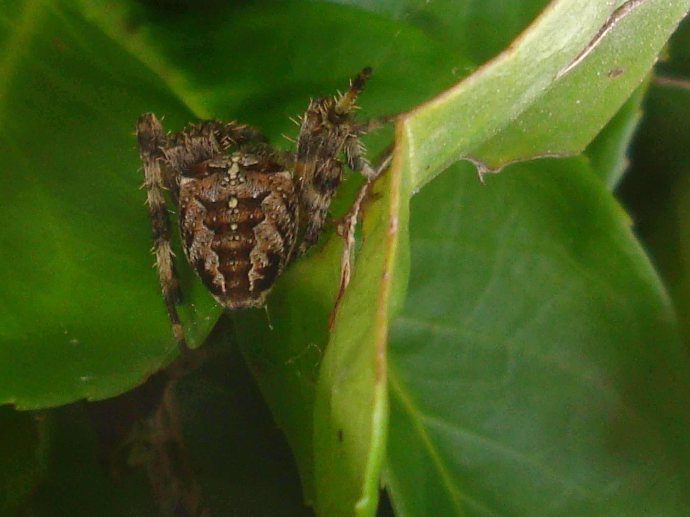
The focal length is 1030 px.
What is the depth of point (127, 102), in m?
0.074
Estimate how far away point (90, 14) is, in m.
0.076
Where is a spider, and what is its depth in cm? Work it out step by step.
Location: (245, 195)
Edge pixels: (156, 261), (370, 73)
Size in the image = √((370 − 156)² + (261 − 73)²) = 285 px
Physical size ≈ 2.2 cm
Depth = focal length × physical size / size in the image = 1030 × 2.2 / 285 = 8.0 cm
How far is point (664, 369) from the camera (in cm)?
7.7
